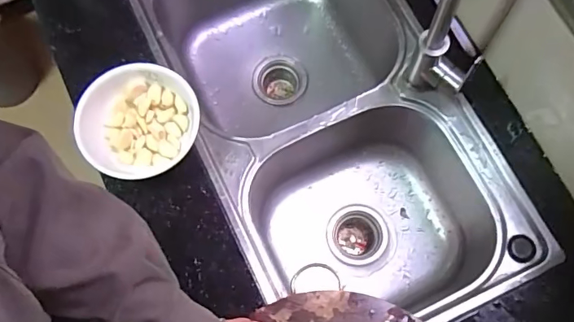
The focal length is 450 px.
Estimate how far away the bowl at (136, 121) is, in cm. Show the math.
Edge pixels: (72, 122), (200, 121)
Actual size ~ 18.1 cm
Size in the image = sqrt((200 - 72)**2 + (122 - 121)**2) = 128 px
Distance = focal length * actual size / size in the image = 450 * 18.1 / 128 = 63.6 cm
